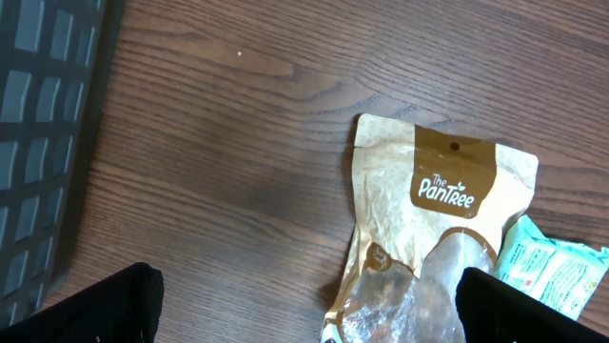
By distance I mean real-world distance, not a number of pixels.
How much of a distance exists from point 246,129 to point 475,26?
19.7cm

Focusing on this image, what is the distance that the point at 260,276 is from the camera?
10.64 inches

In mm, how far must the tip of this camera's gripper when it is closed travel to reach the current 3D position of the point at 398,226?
143

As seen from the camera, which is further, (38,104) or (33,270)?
(33,270)

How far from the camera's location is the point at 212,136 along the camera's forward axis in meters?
0.252

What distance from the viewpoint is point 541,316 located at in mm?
64

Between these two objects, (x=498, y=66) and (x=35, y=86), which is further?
(x=498, y=66)

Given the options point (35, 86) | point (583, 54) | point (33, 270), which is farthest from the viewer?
point (583, 54)

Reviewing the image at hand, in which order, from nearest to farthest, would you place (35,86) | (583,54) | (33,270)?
(35,86)
(33,270)
(583,54)

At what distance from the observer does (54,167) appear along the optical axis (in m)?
0.198

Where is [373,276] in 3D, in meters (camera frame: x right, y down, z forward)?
(0.052, 0.081, 0.240)

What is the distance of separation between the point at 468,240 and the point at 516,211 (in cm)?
4.7

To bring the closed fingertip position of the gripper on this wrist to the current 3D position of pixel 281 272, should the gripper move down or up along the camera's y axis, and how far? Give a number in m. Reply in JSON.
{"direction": "down", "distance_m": 0.054}

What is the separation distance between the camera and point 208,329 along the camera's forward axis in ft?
0.912

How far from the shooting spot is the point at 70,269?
0.270 m

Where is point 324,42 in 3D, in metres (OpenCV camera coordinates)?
(0.015, -0.101, 0.240)

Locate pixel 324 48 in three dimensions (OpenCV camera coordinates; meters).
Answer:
(0.015, -0.097, 0.241)

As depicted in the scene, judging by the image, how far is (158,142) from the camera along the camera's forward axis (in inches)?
9.94

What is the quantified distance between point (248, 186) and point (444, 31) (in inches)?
7.81

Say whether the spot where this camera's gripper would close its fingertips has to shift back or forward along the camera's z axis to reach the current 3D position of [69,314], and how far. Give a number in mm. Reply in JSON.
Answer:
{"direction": "back", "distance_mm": 32}

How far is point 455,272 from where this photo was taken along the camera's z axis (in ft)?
0.797

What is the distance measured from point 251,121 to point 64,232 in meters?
0.175

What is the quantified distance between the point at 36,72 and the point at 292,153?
164 millimetres

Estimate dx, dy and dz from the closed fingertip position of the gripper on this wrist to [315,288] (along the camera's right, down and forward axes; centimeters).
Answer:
(0.9, 6.8, 17.6)

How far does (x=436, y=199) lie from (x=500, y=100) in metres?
0.101

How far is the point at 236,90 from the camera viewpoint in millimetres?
246
